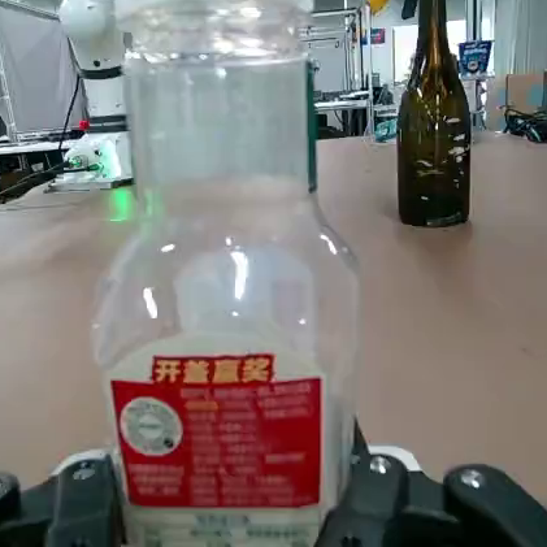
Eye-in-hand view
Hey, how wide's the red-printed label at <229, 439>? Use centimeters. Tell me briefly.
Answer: To fit around the red-printed label at <229, 439>, the fingers should spread 4 cm.
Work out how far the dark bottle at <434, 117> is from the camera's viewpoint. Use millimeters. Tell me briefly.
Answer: In camera coordinates, the dark bottle at <434, 117> has a depth of 575 mm.
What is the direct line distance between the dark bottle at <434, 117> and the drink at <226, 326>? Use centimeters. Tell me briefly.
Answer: distance from the dark bottle at <434, 117> to the drink at <226, 326> is roughly 54 cm
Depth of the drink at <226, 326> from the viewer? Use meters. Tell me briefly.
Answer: The camera sees the drink at <226, 326> at a depth of 0.10 m.
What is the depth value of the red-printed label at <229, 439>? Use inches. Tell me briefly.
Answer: The range from the camera to the red-printed label at <229, 439> is 4 in.
